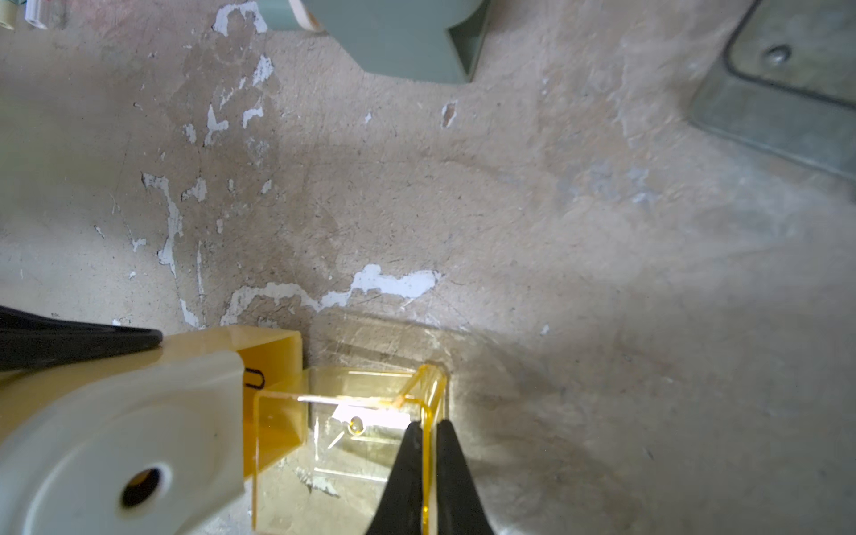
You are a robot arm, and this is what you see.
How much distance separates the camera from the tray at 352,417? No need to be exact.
130 mm

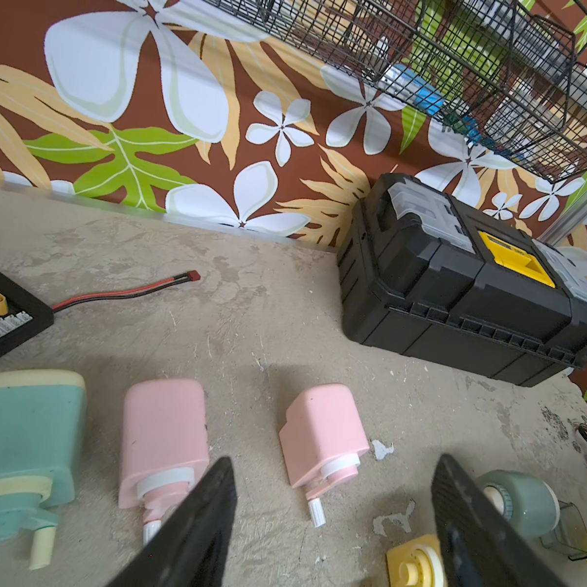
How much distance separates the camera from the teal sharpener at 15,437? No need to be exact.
191 mm

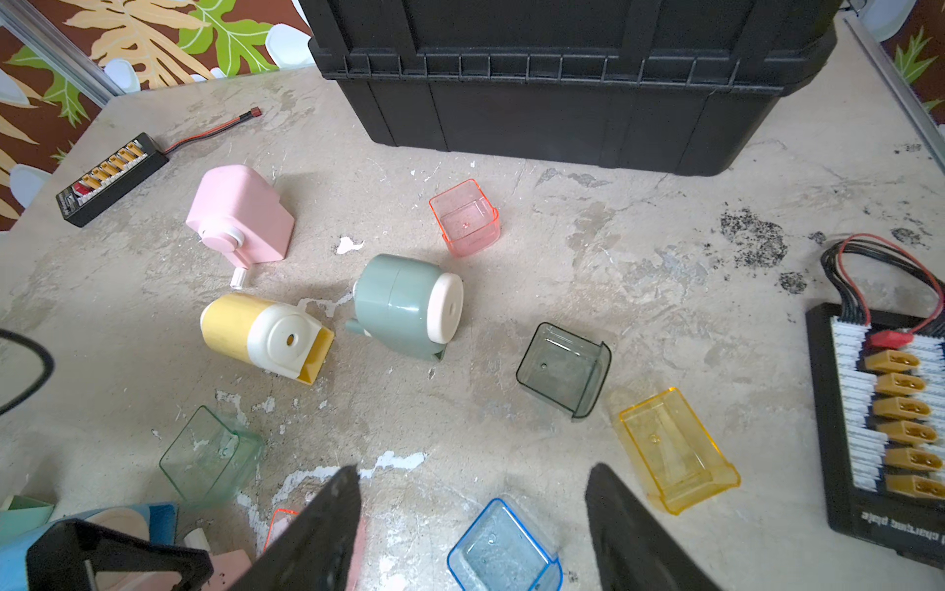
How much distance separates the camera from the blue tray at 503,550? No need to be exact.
227 mm

